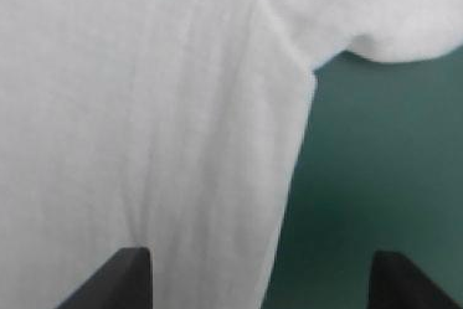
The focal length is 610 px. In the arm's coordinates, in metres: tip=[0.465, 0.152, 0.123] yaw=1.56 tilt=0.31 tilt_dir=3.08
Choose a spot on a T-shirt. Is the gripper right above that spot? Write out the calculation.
T-shirt: at (93, 40)
Spot straight below the gripper: (255, 253)
Gap right in the image ≈ -0.041 m
Gap up in the image ≈ 0.053 m
Image right, in the arm's axes = (cos(yaw), sin(yaw)) = (cos(1.56), sin(1.56)) = (0.011, 1.000)
Image up, in the arm's axes = (-sin(yaw), cos(yaw)) = (-1.000, 0.011)
Move = gap right * image right + gap up * image up = -0.041 * (0.011, 1.000) + 0.053 * (-1.000, 0.011) = (-0.053, -0.040) m
New position = tip + move = (0.465, 0.152) + (-0.053, -0.040) = (0.412, 0.112) m
Length of the move = sqrt((-0.053)^2 + (-0.040)^2) = 0.066 m
Lined up (within 0.02 m)? 0.066 >= 0.02, so no
